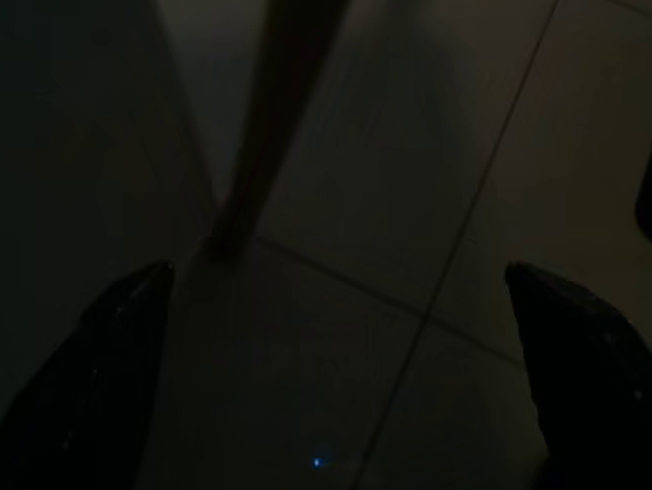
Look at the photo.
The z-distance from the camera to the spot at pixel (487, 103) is 0.813 metres.
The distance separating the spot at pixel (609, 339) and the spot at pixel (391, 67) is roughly 0.783 metres.
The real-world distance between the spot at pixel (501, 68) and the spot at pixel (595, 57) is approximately 0.150 metres.
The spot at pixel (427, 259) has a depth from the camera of 0.732 metres.
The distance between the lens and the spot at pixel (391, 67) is 0.812 metres.
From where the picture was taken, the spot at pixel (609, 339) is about 0.082 metres away.
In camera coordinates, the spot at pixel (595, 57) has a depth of 0.845 metres.
